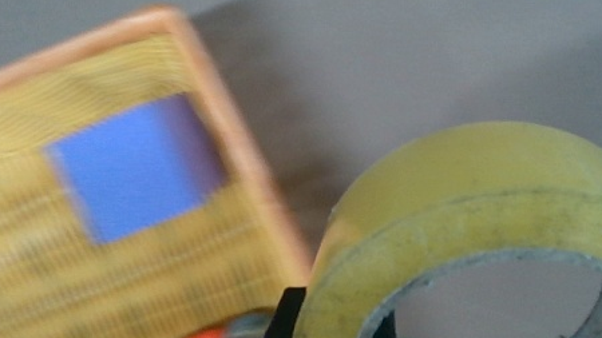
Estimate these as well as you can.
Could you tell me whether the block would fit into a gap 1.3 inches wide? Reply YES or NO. NO
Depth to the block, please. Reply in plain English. The estimated depth of the block from the camera is 10.6 inches.
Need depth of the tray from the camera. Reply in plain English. The depth of the tray is 13.8 inches.
